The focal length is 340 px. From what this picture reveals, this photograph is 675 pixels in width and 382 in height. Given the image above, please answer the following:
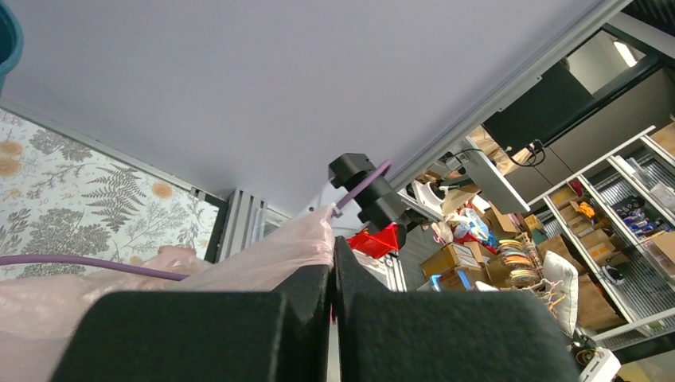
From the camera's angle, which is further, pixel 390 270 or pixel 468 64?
pixel 390 270

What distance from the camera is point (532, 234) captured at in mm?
3716

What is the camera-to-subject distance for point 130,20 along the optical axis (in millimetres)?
572

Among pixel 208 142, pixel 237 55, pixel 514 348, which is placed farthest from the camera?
pixel 208 142

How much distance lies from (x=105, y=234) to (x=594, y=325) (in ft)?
12.606

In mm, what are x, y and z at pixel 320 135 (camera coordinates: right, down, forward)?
(-42, -130, 756)

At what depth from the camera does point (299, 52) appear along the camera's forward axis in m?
0.627

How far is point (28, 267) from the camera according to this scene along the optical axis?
481mm

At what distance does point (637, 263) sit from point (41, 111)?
4153mm

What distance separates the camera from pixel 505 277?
9.917 ft

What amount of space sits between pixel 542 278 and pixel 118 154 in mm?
3187

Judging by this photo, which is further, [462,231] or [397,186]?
[462,231]

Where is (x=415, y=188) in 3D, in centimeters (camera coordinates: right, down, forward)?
(33.3, -2.8, 150.7)

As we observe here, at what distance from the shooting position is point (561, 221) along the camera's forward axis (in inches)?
146.50

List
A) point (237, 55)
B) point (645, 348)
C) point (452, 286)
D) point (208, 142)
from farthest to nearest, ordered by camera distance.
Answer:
point (645, 348), point (452, 286), point (208, 142), point (237, 55)

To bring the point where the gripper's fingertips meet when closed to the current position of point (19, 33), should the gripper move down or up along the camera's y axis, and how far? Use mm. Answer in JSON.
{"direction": "up", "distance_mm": 198}

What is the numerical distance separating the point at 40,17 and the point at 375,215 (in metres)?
0.647

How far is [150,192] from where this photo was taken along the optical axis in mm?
685

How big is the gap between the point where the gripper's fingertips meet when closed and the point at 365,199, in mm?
245

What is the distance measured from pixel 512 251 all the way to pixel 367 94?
3.070m

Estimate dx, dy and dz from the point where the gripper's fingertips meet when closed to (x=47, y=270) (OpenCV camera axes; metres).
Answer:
(-0.425, 0.092, 0.345)

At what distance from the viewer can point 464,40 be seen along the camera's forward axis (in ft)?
2.070

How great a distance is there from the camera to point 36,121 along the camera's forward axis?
2.041 feet

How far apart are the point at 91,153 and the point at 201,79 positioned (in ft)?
0.841

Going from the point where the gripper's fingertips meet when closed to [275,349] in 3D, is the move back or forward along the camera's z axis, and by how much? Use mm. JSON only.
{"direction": "back", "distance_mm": 114}

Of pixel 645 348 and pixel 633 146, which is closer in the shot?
pixel 645 348

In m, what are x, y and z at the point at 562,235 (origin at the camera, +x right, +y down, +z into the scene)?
(2.416, 0.448, 3.673)
